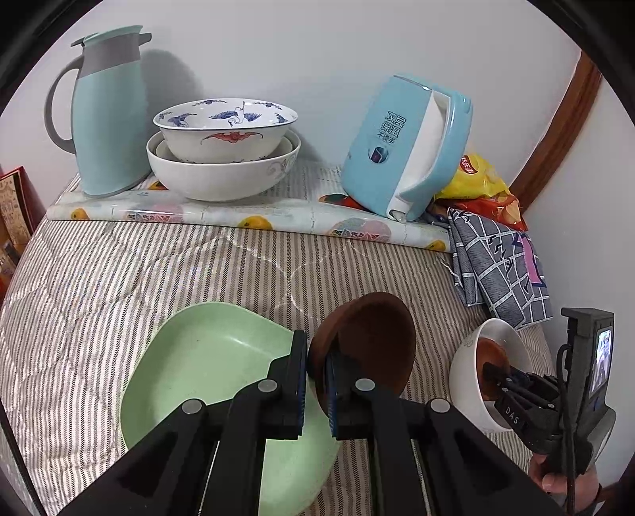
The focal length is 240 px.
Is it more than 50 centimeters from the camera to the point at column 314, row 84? nope
